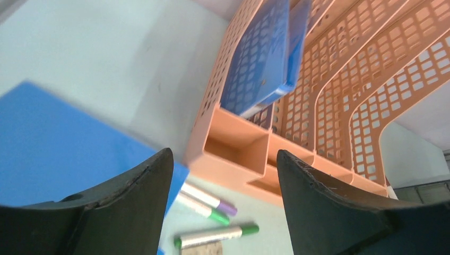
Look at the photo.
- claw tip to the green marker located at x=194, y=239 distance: 183 mm
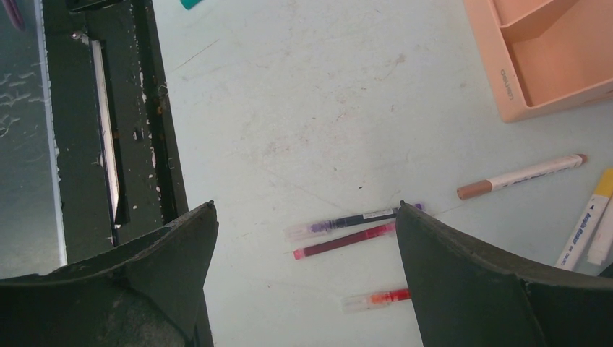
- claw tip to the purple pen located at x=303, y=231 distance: 182 mm
